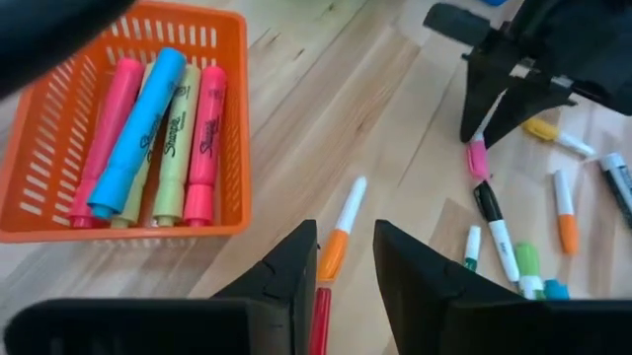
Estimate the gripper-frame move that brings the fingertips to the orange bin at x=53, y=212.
left: 15.5 centimetres, down: 2.0 centimetres, forward: 6.0 centimetres
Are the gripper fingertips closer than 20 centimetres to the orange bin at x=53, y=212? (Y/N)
Y
